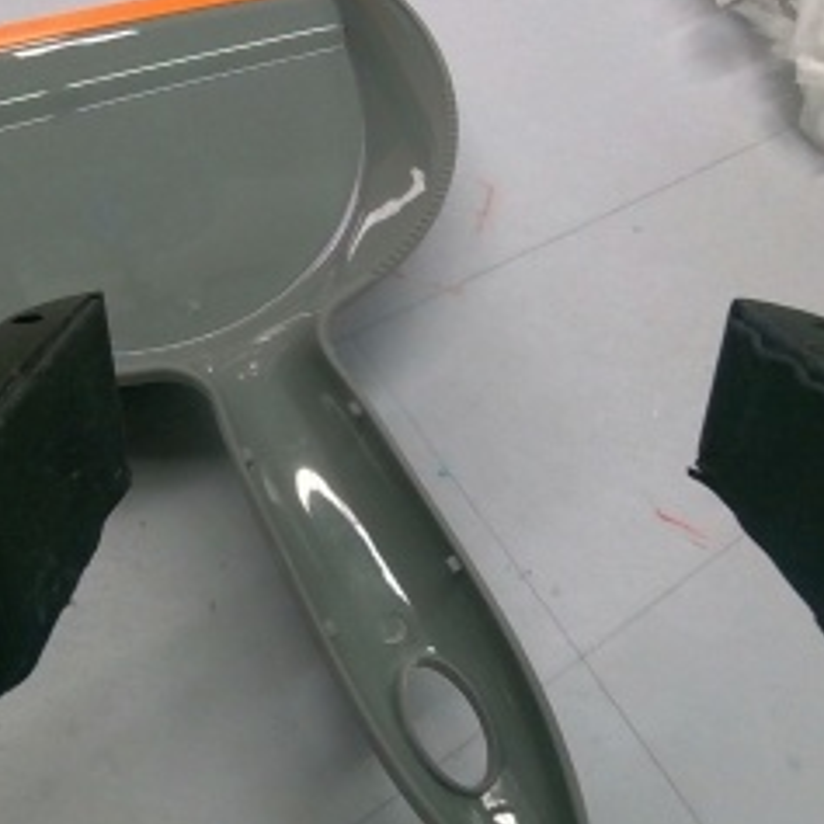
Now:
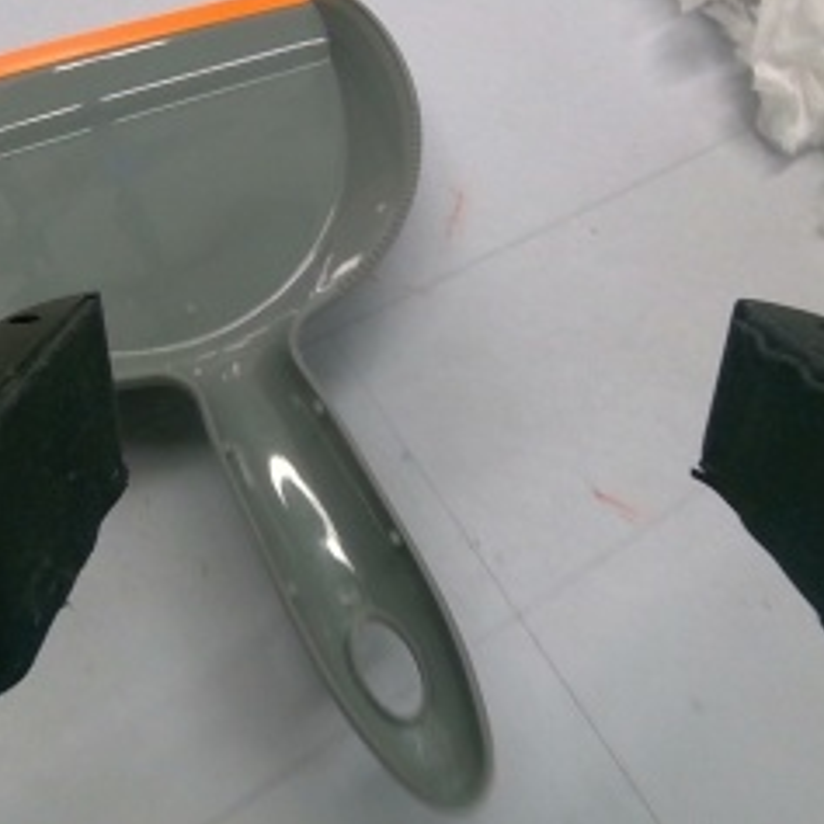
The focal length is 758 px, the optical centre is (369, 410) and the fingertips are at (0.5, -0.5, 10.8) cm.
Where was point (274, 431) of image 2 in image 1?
[300, 436]
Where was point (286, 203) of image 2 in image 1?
[298, 194]
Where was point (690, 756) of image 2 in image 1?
[790, 823]
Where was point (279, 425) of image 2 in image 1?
[307, 429]
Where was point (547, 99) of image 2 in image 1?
[578, 92]
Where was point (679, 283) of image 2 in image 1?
[732, 285]
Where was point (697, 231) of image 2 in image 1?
[746, 230]
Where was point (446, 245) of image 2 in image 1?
[478, 241]
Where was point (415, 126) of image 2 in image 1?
[449, 113]
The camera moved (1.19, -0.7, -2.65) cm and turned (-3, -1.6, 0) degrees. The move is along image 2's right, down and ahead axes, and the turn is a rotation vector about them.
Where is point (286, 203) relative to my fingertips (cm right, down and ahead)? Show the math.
Match in image 1: (298, 194)
Lens distortion: small
Without the rotation = (298, 194) rotated by (3, 1.6, 0) degrees = (318, 151)
Disparity in y = 151 - 203 = -52 px
Pixels from centre = 151 - 410 = -259 px
Depth = (focal length * move down - pixels from centre * move ahead) / disparity = (758 * (-0.7) - (-259) * (-2.65)) / (-52) = (-530.6 - 686.35) / (-52) = -1216.95 / (-52) = 23.4 cm
Right of the camera = (x - centre x) * depth / focal length = (286 - 369) * 23.4 / 758 = -2.6 cm
Down from the camera = (y - centre y) * depth / focal length = (203 - 410) * 23.4 / 758 = -6.4 cm
From the fingertips = (right, down, depth) - fingertips = (-2.6, -6.4, 23.4) - (0.5, -0.5, 10.8) = (-3.1, -5.9, 12.6) cm
Between the fingers? no
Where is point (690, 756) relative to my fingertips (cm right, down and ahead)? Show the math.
Match in image 1: (790, 823)
Lens distortion: small
Without the rotation = (790, 823) rotated by (3, 1.6, 0) degrees = (806, 779)
Disparity in x = 806 - 690 = 116 px
Pixels from centre = 806 - 369 = 437 px
Depth = (focal length * move right - pixels from centre * move ahead) / disparity = (758 * 1.19 - 437 * (-2.65)) / 116 = (902.02 - (-1158.05)) / 116 = 2060.07 / 116 = 17.8 cm
Right of the camera = (x - centre x) * depth / focal length = (690 - 369) * 17.8 / 758 = 7.5 cm
Down from the camera = (y - centre y) * depth / focal length = (756 - 410) * 17.8 / 758 = 8.1 cm
From the fingertips = (right, down, depth) - fingertips = (7.5, 8.1, 17.8) - (0.5, -0.5, 10.8) = (7.0, 8.6, 7.0) cm
Between the fingers? no
